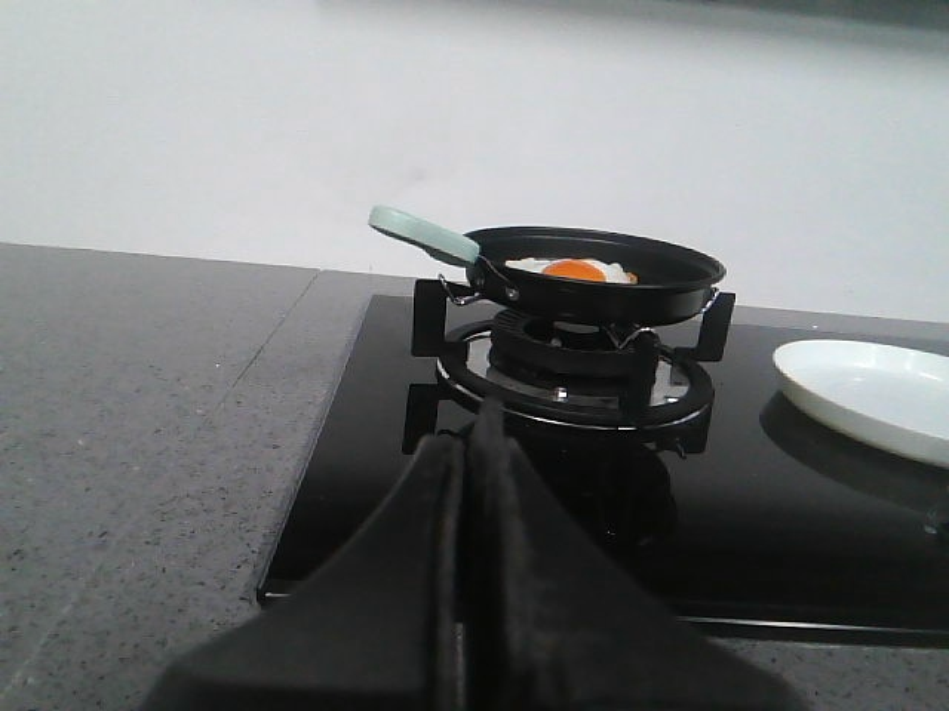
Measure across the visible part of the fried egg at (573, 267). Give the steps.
True size ~ 8.0 cm
Opposite edges: (506, 262), (630, 273)
Size in pixels = sqrt((630 - 506)**2 + (273 - 262)**2) = 124 px
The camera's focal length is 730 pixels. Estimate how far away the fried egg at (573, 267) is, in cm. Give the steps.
Depth = focal length * true size / size in pixels = 730 * 8.0 / 124 = 47.1 cm
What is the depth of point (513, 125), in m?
0.694
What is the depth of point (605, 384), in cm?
42.5
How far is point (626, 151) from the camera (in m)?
0.706
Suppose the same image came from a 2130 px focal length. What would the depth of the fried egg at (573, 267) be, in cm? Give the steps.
Depth = focal length * true size / size in pixels = 2130 * 8.0 / 124 = 137.4 cm
